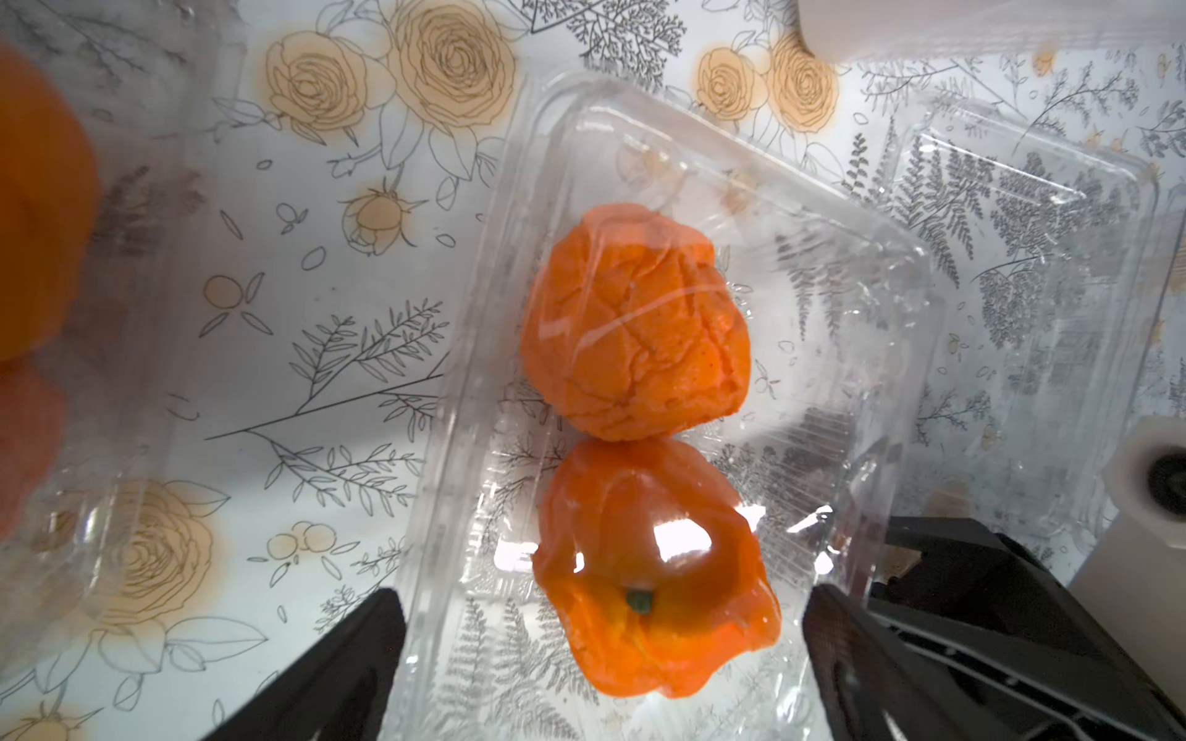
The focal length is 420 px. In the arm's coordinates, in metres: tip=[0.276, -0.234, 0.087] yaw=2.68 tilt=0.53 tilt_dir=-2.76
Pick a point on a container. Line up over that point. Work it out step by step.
Container: at (825, 271)
Where the gripper would land: (563, 543)
Offset right in the image ≈ 0.138 m
Offset up in the image ≈ 0.083 m
Image right, in the arm's axes = (cos(yaw), sin(yaw)) = (cos(2.68), sin(2.68)) = (-0.895, 0.445)
Image up, in the arm's axes = (-sin(yaw), cos(yaw)) = (-0.445, -0.895)
Move = offset right * image right + offset up * image up = 0.138 * (-0.895, 0.445) + 0.083 * (-0.445, -0.895) = (-0.160, -0.013) m
Target = tip + move = (0.276, -0.234) + (-0.160, -0.013) = (0.116, -0.247) m
Distance to move = sqrt((-0.160)^2 + (-0.013)^2) = 0.161 m
Already lined up (within 0.02 m)? 0.161 >= 0.02, so no
